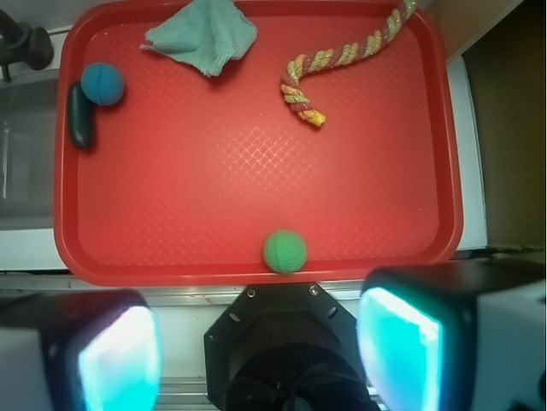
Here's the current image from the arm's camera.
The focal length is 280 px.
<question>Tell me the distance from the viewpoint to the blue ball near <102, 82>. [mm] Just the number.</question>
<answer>254</answer>
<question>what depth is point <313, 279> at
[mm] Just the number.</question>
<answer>273</answer>
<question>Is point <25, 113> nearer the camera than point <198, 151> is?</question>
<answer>No</answer>
